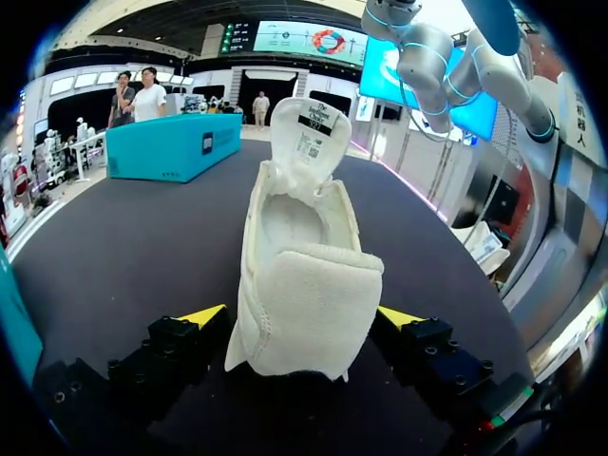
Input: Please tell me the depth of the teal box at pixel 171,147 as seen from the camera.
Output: 13 in
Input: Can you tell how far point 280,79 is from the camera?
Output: 204 in
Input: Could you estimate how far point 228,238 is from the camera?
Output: 10 in
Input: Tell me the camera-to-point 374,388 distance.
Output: 5 in
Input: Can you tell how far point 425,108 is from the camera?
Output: 15 in
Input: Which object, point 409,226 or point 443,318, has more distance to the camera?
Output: Point 409,226
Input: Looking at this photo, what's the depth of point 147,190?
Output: 13 in
